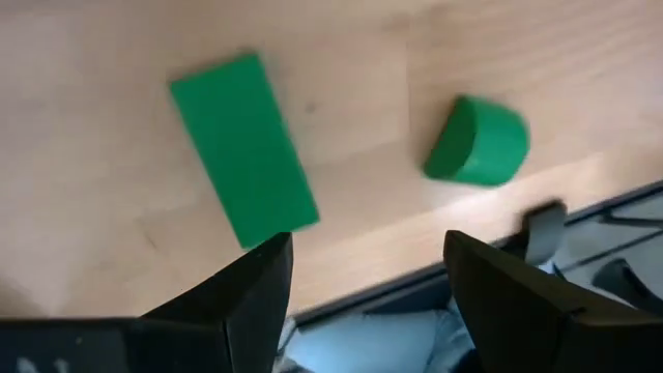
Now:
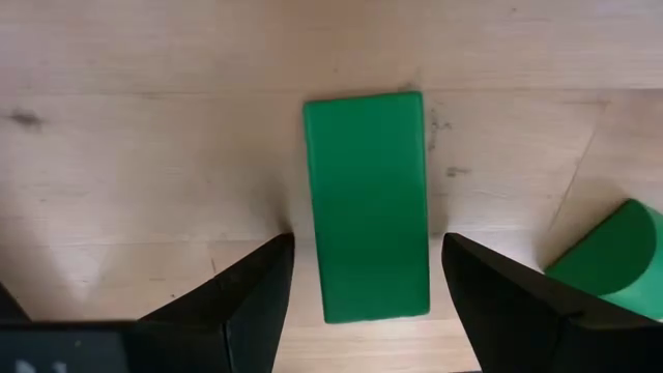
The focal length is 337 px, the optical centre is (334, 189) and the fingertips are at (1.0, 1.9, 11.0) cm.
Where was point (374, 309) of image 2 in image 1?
[275, 226]
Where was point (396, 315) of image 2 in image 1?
[293, 227]
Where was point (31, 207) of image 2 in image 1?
out of view
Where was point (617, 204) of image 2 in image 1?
[453, 100]
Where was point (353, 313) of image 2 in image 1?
[261, 232]
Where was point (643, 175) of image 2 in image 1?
[463, 75]
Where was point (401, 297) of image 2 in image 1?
[294, 213]
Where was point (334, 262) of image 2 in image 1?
[231, 200]
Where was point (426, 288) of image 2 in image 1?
[311, 201]
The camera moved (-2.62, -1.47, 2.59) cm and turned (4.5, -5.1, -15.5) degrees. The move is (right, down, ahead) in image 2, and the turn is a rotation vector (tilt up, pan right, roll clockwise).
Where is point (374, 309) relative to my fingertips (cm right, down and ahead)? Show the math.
Same point in image 1: (275, 226)
Lens distortion: small
Corrected for the turn = (275, 226) rotated by (-4.5, 5.1, 15.5) degrees = (294, 239)
Shift in x = 294 − 374 = -80 px
Pixels from centre = 294 − 334 = -40 px
Depth = (focal length × move right − pixels from centre × move ahead) / shift = (337 × (-2.62) − (-40) × 2.59) / (-80) = (-882.94 − (-103.6)) / (-80) = -779.34 / (-80) = 9.7 cm
Right of the camera = (x − centre x) × depth / focal length = (374 − 334) × 9.7 / 337 = 1.2 cm
Down from the camera = (y − centre y) × depth / focal length = (309 − 189) × 9.7 / 337 = 3.5 cm
From the fingertips = (right, down, depth) − fingertips = (1.2, 3.5, 9.7) − (1.0, 1.9, 11.0) = (0.2, 1.6, -1.3) cm
If I closed now, would that point be between the fingertips? maybe
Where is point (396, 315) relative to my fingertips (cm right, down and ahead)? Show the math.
Same point in image 1: (293, 227)
Lens distortion: small
Corrected for the turn = (293, 227) rotated by (-4.5, 5.1, 15.5) degrees = (310, 245)
Shift in x = 310 − 396 = -86 px
Pixels from centre = 310 − 334 = -24 px
Depth = (focal length × move right − pixels from centre × move ahead) / shift = (337 × (-2.62) − (-24) × 2.59) / (-86) = (-882.94 − (-62.16)) / (-86) = -820.78 / (-86) = 9.5 cm
Right of the camera = (x − centre x) × depth / focal length = (396 − 334) × 9.5 / 337 = 1.7 cm
Down from the camera = (y − centre y) × depth / focal length = (315 − 189) × 9.5 / 337 = 3.6 cm
From the fingertips = (right, down, depth) − fingertips = (1.7, 3.6, 9.5) − (1.0, 1.9, 11.0) = (0.7, 1.7, -1.5) cm
If I closed now, would that point be between the fingertips? maybe
